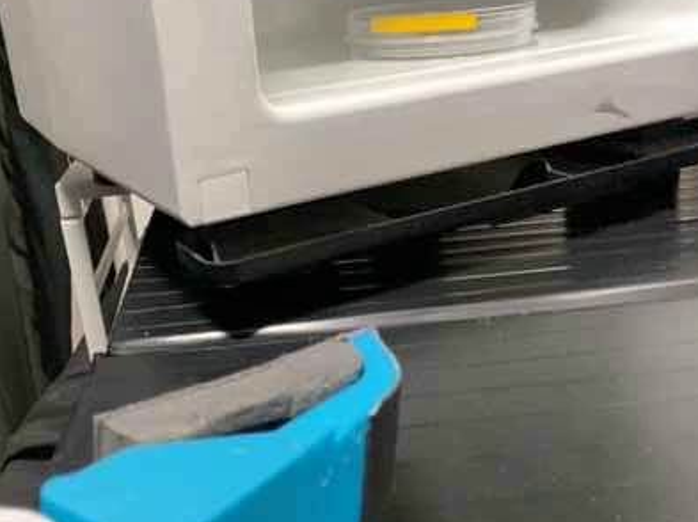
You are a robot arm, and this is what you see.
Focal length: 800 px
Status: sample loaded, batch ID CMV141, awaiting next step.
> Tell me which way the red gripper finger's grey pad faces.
The gripper finger is blue, not red, and its grey pad faces up towards the white unit.
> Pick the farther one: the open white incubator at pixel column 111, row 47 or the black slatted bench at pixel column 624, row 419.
the open white incubator
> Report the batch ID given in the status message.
CMV141
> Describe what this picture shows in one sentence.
A blue gripper finger with a grey pad is in front of an open white box-like unit holding a clear round dish with a yellow-orange label, above a dark ribbed surface.
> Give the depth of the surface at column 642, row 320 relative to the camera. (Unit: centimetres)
about 27.7 cm
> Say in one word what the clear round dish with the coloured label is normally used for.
Culturing
